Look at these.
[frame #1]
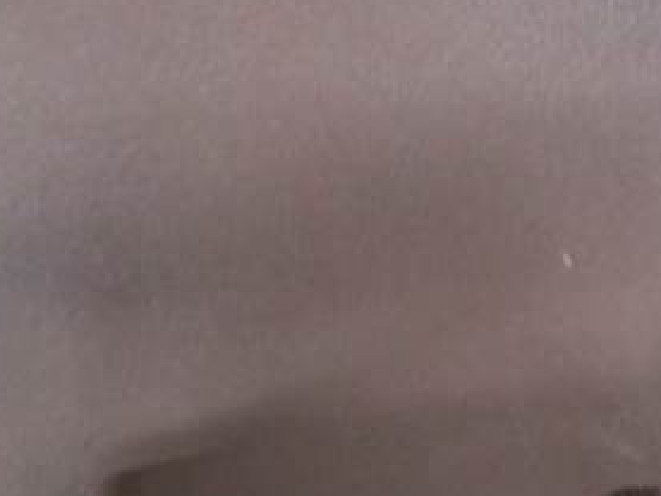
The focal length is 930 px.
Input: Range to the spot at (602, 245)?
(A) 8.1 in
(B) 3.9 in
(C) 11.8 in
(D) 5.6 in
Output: (D) 5.6 in
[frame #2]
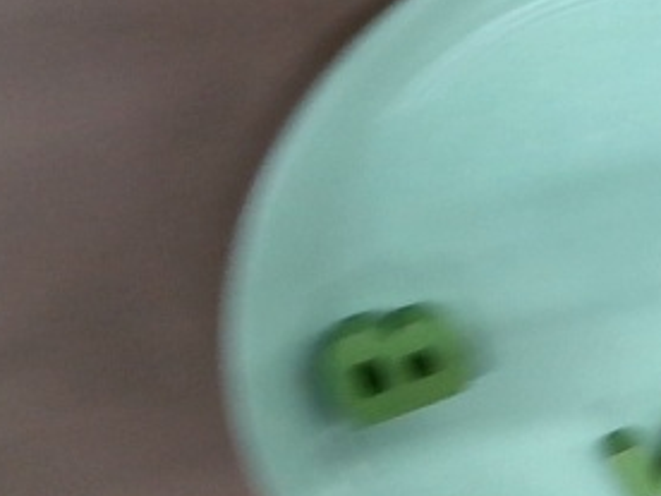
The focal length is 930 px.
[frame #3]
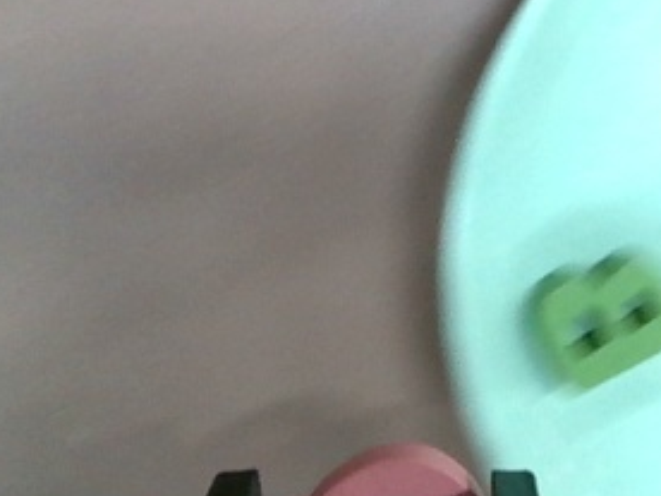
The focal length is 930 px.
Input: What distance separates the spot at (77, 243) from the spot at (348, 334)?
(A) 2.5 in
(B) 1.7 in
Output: (A) 2.5 in
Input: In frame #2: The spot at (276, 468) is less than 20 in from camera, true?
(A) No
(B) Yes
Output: (B) Yes
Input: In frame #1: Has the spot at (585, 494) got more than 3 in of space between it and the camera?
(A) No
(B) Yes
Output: (B) Yes
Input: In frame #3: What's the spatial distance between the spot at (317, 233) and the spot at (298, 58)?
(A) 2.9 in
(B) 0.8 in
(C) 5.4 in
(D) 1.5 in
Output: (D) 1.5 in
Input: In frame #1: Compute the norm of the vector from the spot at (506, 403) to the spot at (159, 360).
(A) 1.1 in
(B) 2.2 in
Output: (B) 2.2 in
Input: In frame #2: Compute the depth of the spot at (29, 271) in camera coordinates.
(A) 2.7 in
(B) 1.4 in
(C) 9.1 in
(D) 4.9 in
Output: (C) 9.1 in
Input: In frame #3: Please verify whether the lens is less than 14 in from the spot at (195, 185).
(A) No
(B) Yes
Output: (B) Yes
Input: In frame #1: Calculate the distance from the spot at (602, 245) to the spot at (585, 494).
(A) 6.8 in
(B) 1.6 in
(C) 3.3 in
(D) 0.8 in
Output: (B) 1.6 in
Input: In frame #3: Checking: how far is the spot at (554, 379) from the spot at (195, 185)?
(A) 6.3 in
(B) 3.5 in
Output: (B) 3.5 in
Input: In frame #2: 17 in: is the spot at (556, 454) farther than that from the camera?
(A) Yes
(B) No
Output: (B) No
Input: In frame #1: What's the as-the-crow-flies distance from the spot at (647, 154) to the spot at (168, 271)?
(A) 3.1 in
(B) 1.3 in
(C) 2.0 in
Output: (A) 3.1 in
